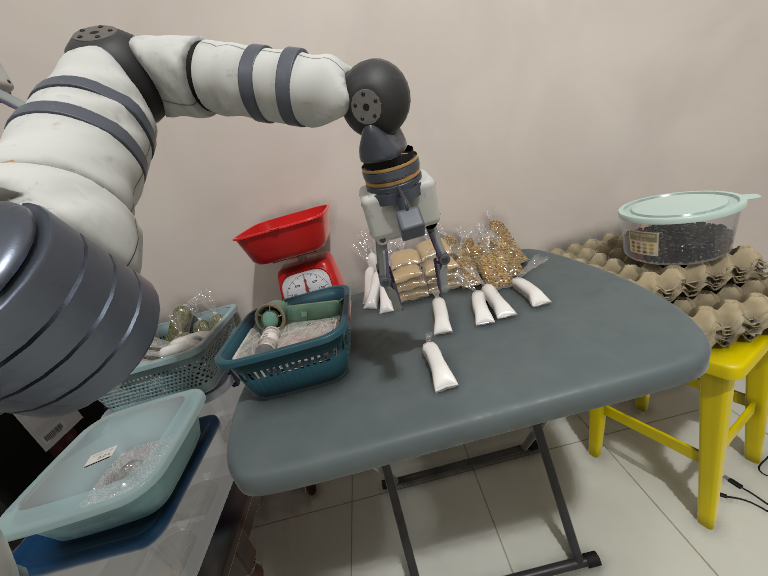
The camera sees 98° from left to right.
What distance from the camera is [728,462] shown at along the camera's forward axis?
892 mm

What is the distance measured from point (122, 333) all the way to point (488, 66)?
0.884 metres

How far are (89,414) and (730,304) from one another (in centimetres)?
153.3

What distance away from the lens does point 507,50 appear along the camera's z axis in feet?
2.503

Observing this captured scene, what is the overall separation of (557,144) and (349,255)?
1.984 ft

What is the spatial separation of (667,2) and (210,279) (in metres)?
1.283

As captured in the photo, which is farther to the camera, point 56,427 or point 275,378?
point 56,427

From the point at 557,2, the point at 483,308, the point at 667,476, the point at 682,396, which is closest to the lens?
the point at 483,308

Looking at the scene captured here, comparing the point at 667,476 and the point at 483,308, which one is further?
the point at 667,476

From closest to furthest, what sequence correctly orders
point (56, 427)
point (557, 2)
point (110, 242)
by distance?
point (110, 242) < point (557, 2) < point (56, 427)

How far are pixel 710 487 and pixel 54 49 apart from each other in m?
1.700

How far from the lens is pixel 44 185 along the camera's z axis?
0.190 metres

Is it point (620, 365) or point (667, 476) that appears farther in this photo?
point (667, 476)

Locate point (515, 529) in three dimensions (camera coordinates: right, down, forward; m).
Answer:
(0.348, 0.639, 0.879)

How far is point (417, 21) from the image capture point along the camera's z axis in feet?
2.395

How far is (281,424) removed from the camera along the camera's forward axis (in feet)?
1.615

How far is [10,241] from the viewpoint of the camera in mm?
152

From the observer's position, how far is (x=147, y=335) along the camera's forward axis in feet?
0.683

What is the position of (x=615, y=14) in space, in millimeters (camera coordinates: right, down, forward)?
(525, -621, 755)

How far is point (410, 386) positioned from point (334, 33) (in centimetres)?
75.4

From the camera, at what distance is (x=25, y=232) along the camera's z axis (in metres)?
0.158

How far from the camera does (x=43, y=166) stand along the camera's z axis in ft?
0.649

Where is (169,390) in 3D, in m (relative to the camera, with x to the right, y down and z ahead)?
(-0.468, 0.224, 0.726)
